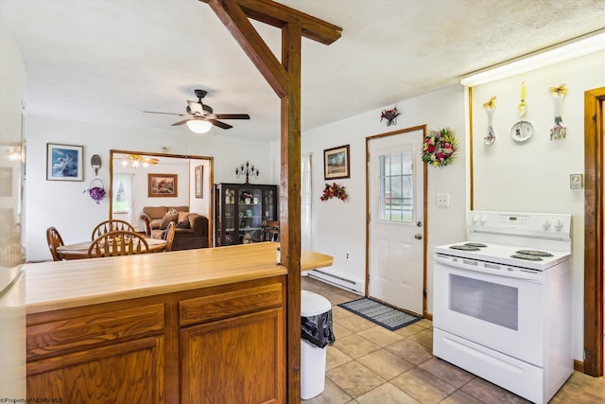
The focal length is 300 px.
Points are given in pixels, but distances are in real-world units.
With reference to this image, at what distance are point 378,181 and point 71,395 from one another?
3.27 metres

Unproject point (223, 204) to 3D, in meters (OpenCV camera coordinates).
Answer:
(-1.36, 0.05, 5.12)

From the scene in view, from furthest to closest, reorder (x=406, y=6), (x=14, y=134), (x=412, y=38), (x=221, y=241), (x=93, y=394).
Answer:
(x=221, y=241), (x=412, y=38), (x=406, y=6), (x=93, y=394), (x=14, y=134)

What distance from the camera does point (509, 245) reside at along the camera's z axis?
248cm

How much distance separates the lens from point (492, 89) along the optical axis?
265 cm

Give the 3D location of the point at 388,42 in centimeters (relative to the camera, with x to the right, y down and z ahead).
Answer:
(61, -113, 210)

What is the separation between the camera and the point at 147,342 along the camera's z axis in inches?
50.8

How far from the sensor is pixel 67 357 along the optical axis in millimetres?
1141

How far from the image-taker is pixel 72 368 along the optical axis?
45.5 inches

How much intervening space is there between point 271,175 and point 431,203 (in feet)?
11.3

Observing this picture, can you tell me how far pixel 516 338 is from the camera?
6.28 feet

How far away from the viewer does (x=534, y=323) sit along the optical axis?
6.05 ft

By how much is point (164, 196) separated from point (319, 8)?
866 cm

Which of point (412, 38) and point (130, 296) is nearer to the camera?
point (130, 296)

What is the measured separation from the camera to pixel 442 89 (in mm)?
2984

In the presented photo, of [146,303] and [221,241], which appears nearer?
[146,303]

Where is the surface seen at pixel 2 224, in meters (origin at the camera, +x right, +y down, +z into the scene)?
(-0.60, 0.05, 0.59)

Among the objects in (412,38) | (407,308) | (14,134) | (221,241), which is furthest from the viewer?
(221,241)

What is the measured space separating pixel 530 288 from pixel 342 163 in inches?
106

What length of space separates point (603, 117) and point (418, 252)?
182 cm

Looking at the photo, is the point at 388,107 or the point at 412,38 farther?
the point at 388,107

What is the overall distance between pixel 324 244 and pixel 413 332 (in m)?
1.97

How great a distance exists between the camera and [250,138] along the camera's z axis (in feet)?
18.1
